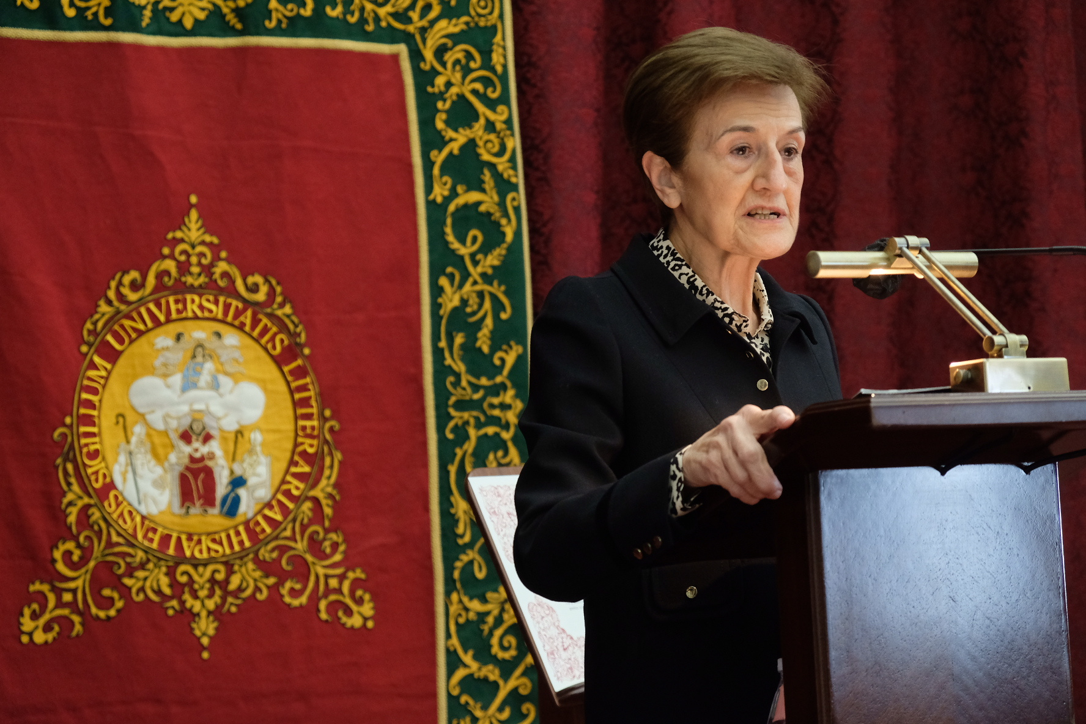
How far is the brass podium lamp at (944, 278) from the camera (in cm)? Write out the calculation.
Edges: (807, 255), (1069, 388)
Physical size ~ 27.7 cm
Apparent size = sqrt((1069 - 807)**2 + (388 - 255)**2) = 294 px
Focal length ~ 4400 px
Distance from the camera = focal length * physical size / apparent size = 4400 * 27.7 / 294 = 414.6 cm
